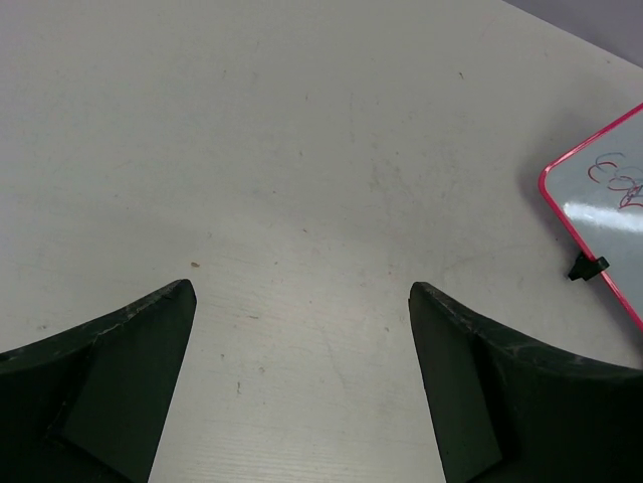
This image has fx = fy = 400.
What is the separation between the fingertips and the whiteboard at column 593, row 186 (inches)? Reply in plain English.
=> The gap from the gripper tips to the whiteboard at column 593, row 186 is around 17.4 inches.
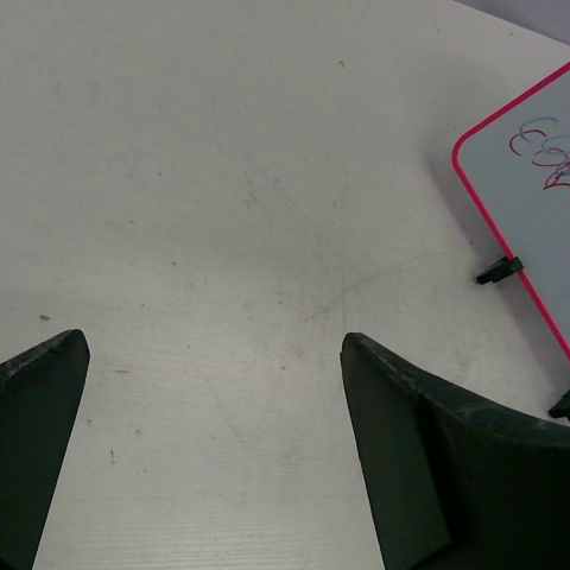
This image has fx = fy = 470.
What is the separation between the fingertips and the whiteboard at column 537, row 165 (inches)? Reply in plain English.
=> The gap from the gripper tips to the whiteboard at column 537, row 165 is around 16.9 inches.
